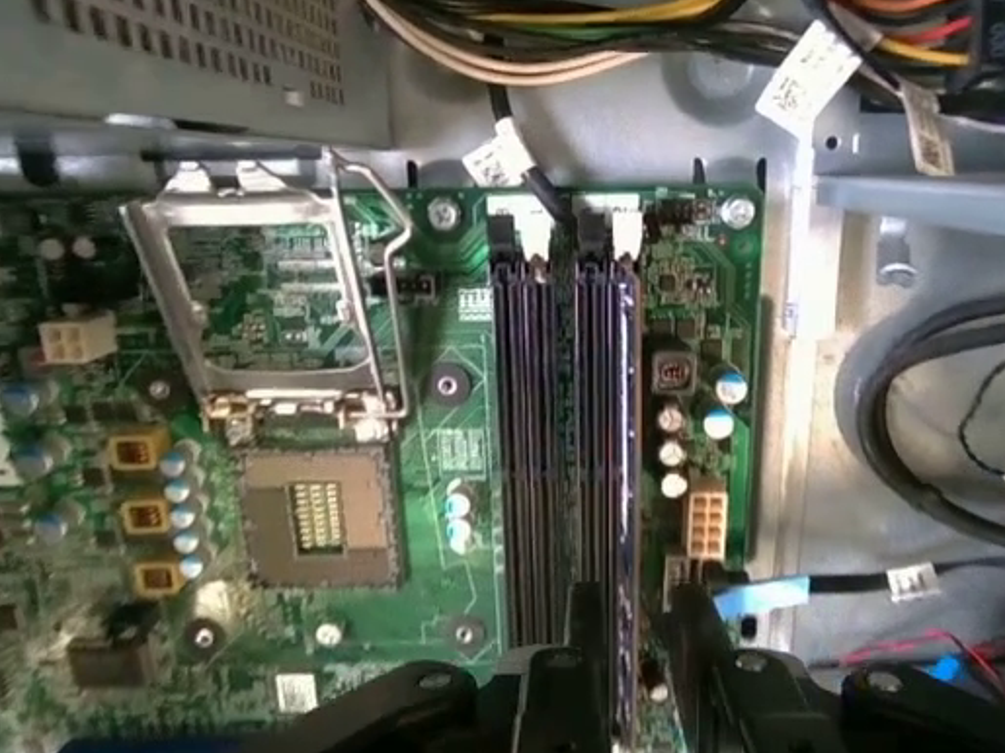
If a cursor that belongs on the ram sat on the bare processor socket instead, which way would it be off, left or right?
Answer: Left.
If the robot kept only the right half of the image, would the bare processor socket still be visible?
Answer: No.
